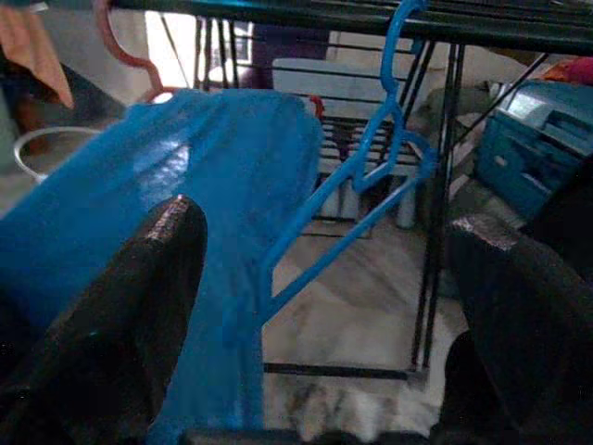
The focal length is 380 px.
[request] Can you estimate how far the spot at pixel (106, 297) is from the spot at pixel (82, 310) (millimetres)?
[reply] 4 mm
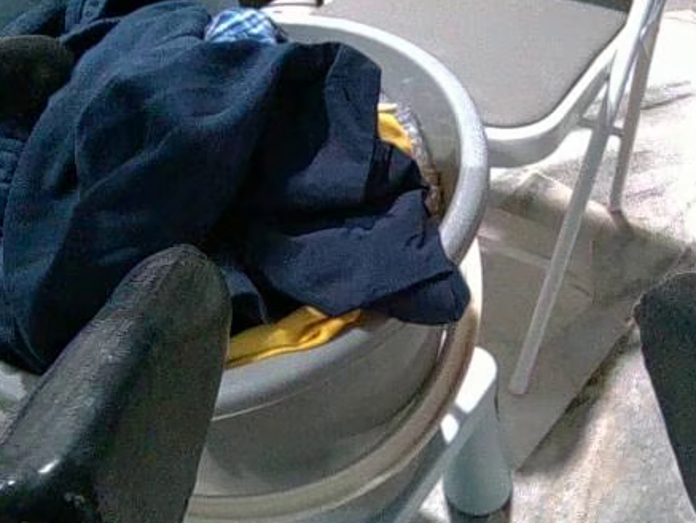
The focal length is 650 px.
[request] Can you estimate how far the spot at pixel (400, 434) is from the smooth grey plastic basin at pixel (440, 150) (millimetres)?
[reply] 175 mm
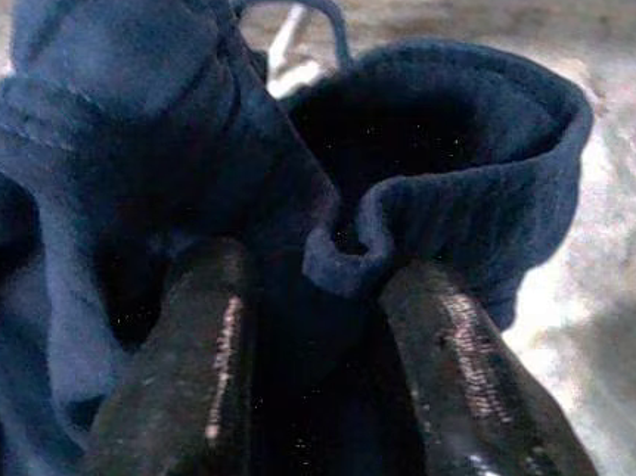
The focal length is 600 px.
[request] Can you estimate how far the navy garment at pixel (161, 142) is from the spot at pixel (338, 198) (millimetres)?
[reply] 30 mm
